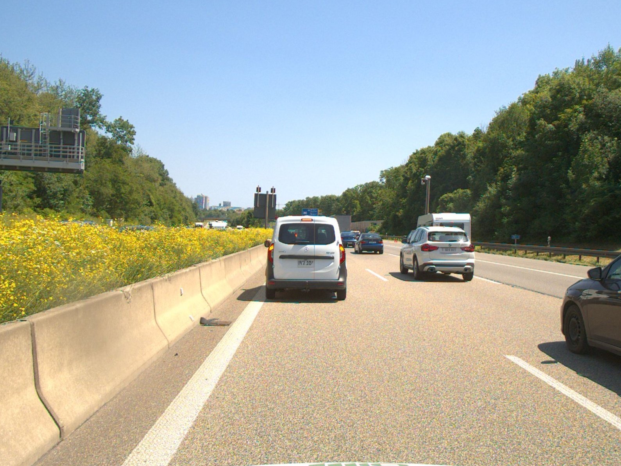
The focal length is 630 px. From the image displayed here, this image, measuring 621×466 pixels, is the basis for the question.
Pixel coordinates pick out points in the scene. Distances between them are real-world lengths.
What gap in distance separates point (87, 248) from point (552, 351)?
19.2 ft

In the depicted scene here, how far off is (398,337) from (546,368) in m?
2.47

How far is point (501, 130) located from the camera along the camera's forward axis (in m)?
77.3

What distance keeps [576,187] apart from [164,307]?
50.2 m

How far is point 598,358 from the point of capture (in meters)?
7.65

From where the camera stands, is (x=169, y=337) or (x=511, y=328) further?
(x=511, y=328)

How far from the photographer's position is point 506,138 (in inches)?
2997

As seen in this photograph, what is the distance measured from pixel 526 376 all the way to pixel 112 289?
14.7 feet

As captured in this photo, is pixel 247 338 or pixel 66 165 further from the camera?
pixel 66 165

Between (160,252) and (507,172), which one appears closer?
(160,252)

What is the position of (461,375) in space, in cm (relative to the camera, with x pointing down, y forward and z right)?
(143, 664, 159)

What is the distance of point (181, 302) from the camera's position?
31.4 feet

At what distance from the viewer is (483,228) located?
73.4 meters

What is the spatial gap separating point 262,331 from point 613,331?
4791 mm

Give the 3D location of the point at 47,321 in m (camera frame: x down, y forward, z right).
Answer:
(0.62, 4.71, -1.94)

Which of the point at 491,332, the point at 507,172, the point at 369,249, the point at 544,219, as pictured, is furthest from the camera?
the point at 507,172

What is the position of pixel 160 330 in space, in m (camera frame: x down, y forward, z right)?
(1.15, 7.86, -1.86)

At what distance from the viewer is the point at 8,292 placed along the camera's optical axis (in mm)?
4365

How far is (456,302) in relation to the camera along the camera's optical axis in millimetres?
13663

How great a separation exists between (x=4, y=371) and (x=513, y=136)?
78593 millimetres

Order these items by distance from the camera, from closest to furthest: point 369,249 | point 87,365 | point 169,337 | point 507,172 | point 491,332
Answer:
1. point 87,365
2. point 169,337
3. point 491,332
4. point 369,249
5. point 507,172

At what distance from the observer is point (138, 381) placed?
6.22 metres

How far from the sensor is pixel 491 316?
37.5 feet
